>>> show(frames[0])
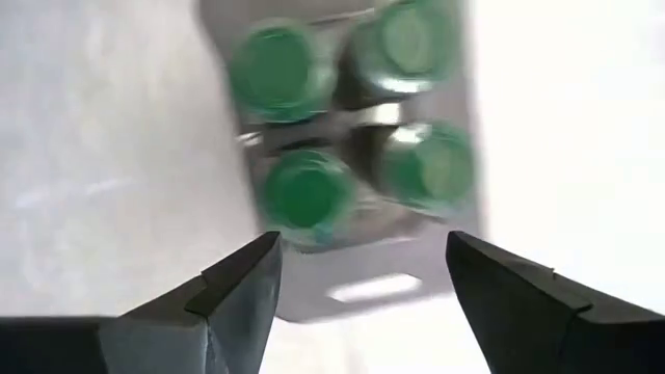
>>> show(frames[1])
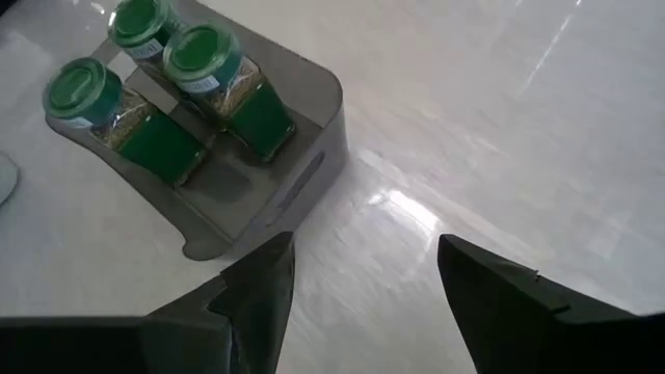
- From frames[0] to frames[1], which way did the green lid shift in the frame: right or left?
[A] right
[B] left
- B
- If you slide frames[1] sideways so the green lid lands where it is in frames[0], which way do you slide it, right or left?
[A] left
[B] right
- B
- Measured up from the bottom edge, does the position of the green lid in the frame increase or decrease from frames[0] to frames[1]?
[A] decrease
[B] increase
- B
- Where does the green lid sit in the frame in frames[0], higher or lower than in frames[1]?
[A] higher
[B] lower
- B
